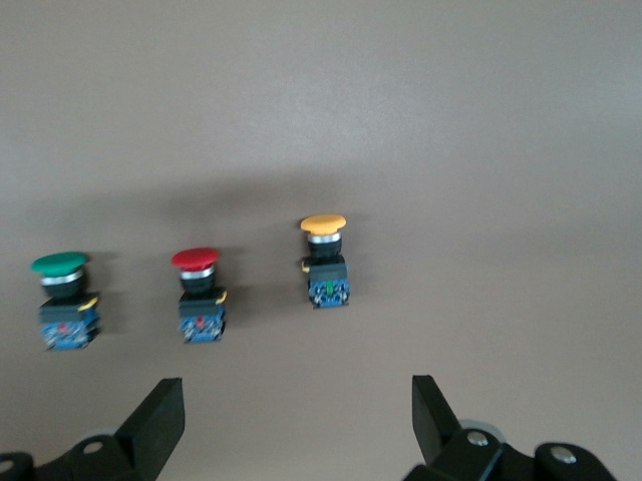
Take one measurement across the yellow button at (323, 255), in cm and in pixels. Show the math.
Actual span: about 8.2 cm
Opposite edges: (321, 214), (327, 306)
Span in the image = sqrt((327 - 321)^2 + (306 - 214)^2) = 92 px
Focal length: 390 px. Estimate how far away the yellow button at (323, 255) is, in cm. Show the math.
Depth = focal length * actual span / span in the image = 390 * 8.2 / 92 = 34.8 cm
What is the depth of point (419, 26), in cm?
32.6
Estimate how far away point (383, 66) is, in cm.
33.1
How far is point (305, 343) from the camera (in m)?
0.381
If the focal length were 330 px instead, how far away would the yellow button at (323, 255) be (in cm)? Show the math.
Depth = focal length * actual span / span in the image = 330 * 8.2 / 92 = 29.4 cm
